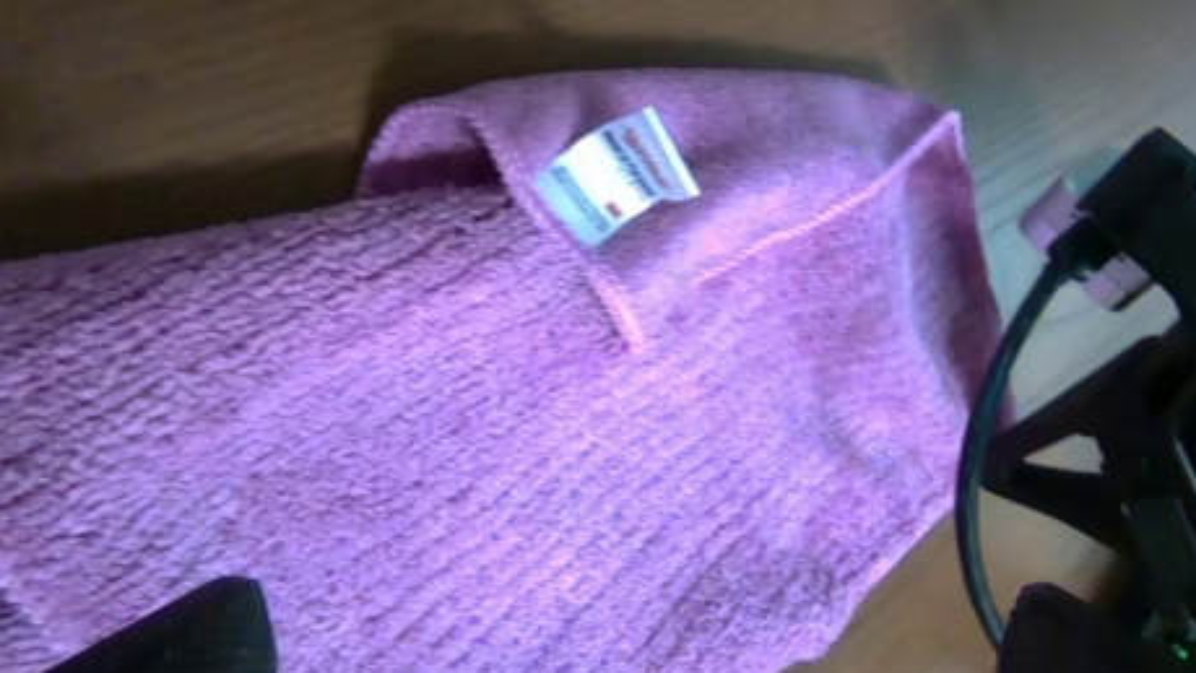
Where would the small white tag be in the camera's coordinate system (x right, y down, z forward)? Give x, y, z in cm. (0.0, -3.2, 17.9)
